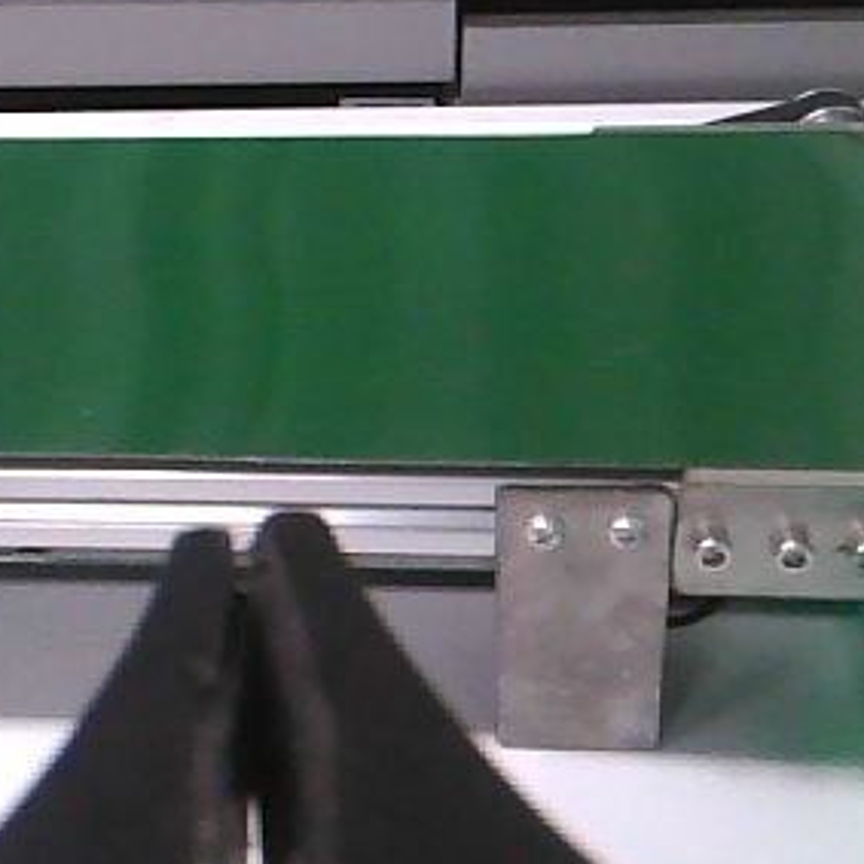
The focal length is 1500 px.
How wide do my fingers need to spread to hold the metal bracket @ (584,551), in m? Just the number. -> 0.033
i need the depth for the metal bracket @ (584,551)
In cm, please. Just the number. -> 29.8
